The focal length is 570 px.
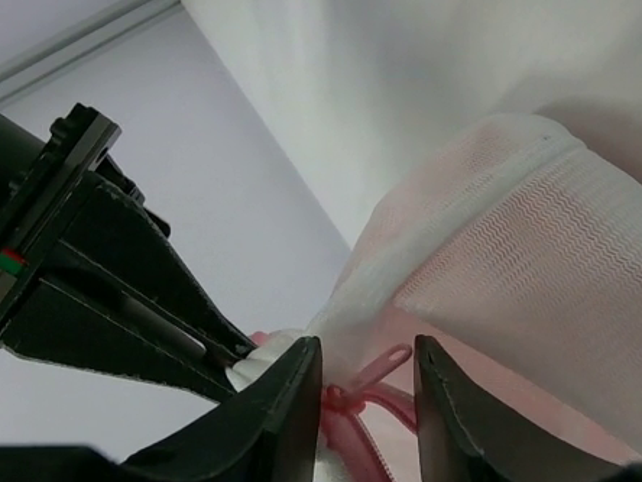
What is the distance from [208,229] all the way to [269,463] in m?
0.642

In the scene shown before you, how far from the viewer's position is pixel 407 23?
0.233m

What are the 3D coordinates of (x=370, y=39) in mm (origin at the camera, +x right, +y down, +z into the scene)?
(24, -96, 274)

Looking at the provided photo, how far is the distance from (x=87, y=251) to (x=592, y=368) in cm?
14.1

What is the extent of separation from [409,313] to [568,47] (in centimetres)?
8.7

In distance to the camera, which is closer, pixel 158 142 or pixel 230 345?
pixel 230 345

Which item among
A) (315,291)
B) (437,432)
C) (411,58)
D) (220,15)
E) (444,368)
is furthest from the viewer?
(315,291)

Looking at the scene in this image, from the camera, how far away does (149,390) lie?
0.658 meters

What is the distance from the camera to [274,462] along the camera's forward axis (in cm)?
7.5

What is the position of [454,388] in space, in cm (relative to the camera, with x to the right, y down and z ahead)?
(2.4, 2.7, 9.9)

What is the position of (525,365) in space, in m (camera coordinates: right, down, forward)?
(0.053, 0.032, 0.142)

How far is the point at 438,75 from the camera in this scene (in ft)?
0.764

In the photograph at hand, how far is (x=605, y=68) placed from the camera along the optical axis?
5.82 inches

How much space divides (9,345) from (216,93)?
61.1 cm

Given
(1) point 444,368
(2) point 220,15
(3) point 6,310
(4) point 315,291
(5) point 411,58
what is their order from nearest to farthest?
(1) point 444,368 < (3) point 6,310 < (5) point 411,58 < (2) point 220,15 < (4) point 315,291

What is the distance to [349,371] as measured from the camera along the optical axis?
14.3 cm

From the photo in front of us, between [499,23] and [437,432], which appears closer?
[437,432]

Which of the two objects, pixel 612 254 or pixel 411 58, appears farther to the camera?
pixel 411 58

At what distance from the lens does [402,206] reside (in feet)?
0.533

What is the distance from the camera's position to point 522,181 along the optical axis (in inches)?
5.30

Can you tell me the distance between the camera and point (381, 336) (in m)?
0.147

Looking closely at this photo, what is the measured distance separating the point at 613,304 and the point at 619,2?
0.238ft

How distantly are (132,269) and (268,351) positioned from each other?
0.152 ft
